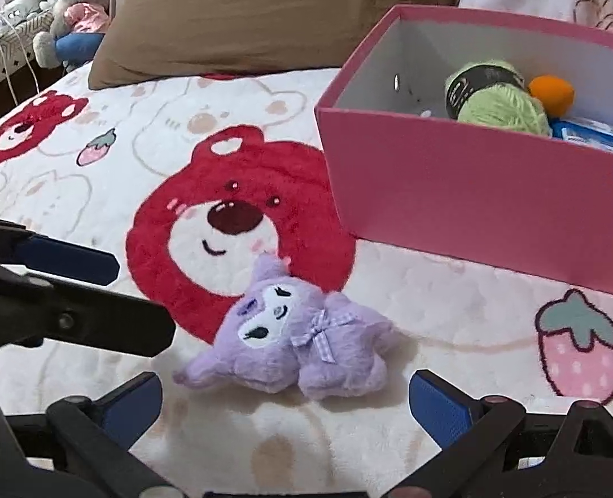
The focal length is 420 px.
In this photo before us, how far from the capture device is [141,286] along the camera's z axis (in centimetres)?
30.7

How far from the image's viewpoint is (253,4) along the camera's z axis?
48.6 centimetres

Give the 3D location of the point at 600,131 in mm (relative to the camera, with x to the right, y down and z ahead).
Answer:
(261, -109, 296)

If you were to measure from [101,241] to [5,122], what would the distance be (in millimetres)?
584

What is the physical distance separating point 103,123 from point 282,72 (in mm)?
279

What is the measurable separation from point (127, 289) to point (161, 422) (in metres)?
0.12

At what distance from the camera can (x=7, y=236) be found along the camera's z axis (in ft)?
0.56

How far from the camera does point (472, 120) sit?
0.28m

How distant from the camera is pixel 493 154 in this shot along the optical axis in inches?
7.91

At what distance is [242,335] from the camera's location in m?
0.23

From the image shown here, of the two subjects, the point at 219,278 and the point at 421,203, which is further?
the point at 219,278

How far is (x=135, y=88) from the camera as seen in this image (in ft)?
2.02

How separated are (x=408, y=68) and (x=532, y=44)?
0.13m

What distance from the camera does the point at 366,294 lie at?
268 mm

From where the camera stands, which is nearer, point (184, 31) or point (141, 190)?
point (141, 190)

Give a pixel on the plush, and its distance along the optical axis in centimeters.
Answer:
[292,343], 21.7 centimeters

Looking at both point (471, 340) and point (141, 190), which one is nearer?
point (471, 340)

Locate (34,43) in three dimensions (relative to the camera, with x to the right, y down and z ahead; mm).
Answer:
(-773, -620, 924)
